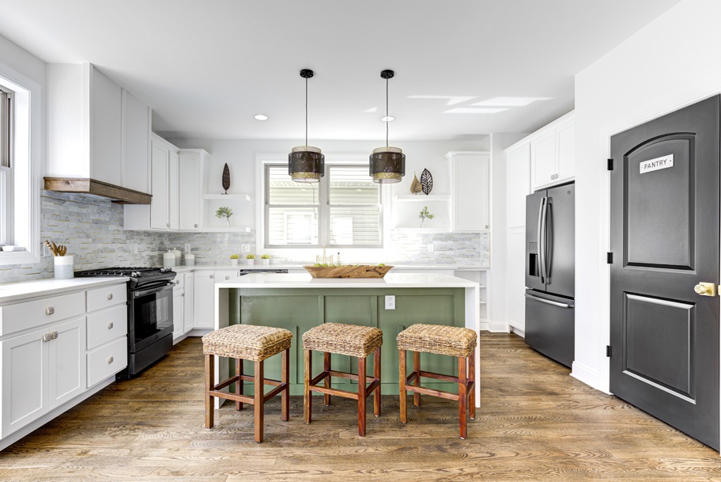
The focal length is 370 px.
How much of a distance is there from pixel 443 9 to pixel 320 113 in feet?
6.82

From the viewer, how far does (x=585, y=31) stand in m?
2.53

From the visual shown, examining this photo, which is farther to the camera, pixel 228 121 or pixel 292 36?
pixel 228 121

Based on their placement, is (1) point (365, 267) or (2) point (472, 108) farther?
(2) point (472, 108)

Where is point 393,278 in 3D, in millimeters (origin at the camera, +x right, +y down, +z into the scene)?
(251, 285, 2838)

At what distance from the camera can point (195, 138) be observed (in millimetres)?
5148

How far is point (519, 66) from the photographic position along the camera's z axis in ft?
9.98

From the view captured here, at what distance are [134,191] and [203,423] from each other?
2.33 meters

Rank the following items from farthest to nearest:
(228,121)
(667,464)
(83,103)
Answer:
(228,121) → (83,103) → (667,464)

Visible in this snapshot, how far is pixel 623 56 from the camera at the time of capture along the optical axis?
2686mm

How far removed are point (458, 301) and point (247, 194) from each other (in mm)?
3543

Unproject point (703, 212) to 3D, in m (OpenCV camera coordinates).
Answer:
(1.92, -0.16, 2.08)

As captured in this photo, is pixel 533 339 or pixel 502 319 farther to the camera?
pixel 502 319

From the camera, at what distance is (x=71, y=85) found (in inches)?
116

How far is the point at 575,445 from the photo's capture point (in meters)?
2.12

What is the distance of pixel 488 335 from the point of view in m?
4.59

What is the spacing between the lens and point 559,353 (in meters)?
3.49

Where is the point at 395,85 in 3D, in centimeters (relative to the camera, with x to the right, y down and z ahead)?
(32, -143, 339)

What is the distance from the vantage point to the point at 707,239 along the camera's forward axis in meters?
2.06

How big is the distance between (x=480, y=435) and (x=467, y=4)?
8.54ft

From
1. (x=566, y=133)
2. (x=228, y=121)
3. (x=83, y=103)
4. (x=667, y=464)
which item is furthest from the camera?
(x=228, y=121)

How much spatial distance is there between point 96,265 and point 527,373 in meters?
4.10

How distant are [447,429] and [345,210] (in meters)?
3.56
